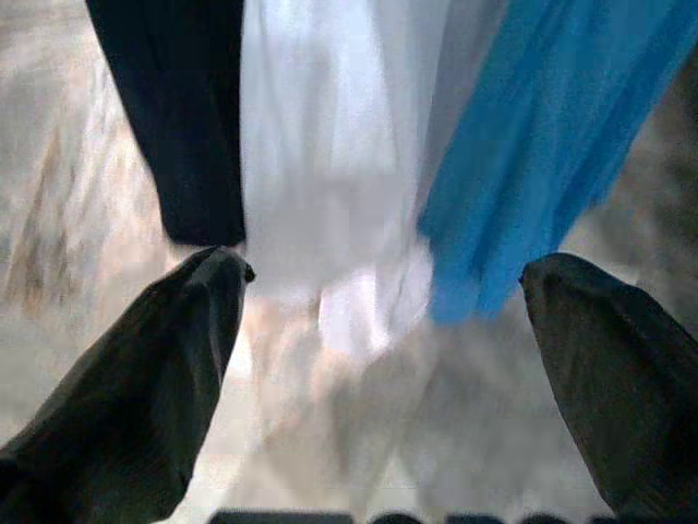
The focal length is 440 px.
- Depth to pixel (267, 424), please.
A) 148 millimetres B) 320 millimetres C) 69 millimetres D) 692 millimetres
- D
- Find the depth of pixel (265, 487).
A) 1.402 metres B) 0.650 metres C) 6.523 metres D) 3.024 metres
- B
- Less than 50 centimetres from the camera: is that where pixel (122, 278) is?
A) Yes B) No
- B
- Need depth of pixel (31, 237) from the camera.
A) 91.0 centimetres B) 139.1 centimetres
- A
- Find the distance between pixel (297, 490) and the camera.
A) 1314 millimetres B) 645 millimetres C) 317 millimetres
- B
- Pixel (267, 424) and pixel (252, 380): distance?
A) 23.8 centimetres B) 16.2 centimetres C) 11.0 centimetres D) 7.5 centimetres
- D
